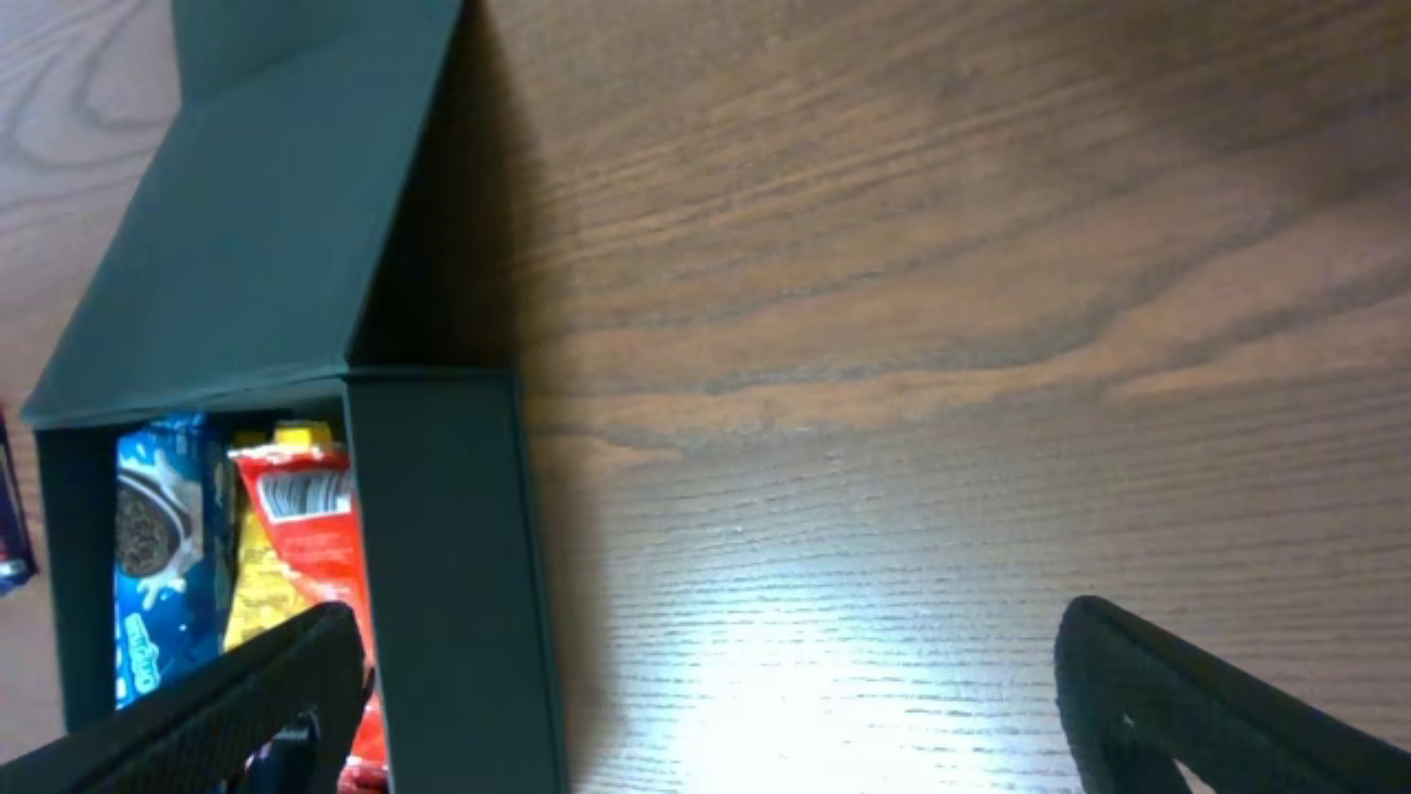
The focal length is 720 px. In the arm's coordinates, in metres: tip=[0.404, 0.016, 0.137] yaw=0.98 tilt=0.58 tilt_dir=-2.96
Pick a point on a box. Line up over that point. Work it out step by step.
Box: pixel (237, 318)
Spot straight below the gripper: (892, 494)
Gap right in the picture ≈ -0.220 m
Gap up in the picture ≈ 0.056 m
Picture right, in the arm's axes = (cos(yaw), sin(yaw)) = (cos(0.98), sin(0.98)) = (0.557, 0.830)
Picture up, in the arm's axes = (-sin(yaw), cos(yaw)) = (-0.830, 0.557)
Move = gap right × picture right + gap up × picture up = -0.220 × (0.557, 0.830) + 0.056 × (-0.830, 0.557) = (-0.169, -0.151) m
Target = tip + move = (0.404, 0.016) + (-0.169, -0.151) = (0.235, -0.135) m
Distance to move = √((-0.169)² + (-0.151)²) = 0.227 m
Lined up before the move (within 0.02 m)? 0.227 ≥ 0.02, so no
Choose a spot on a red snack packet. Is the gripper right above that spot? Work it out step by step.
Red snack packet: pixel (296, 475)
Spot straight below the gripper: (892, 494)
Gap right in the picture ≈ -0.223 m
Gap up in the picture ≈ -0.003 m
Picture right, in the arm's axes = (cos(yaw), sin(yaw)) = (cos(0.98), sin(0.98)) = (0.557, 0.830)
Picture up, in the arm's axes = (-sin(yaw), cos(yaw)) = (-0.830, 0.557)
Move = gap right × picture right + gap up × picture up = -0.223 × (0.557, 0.830) + (-0.003) × (-0.830, 0.557) = (-0.122, -0.187) m
Target = tip + move = (0.404, 0.016) + (-0.122, -0.187) = (0.282, -0.171) m
Distance to move = √((-0.122)² + (-0.187)²) = 0.223 m
Lined up (within 0.02 m)? 0.223 ≥ 0.02, so no
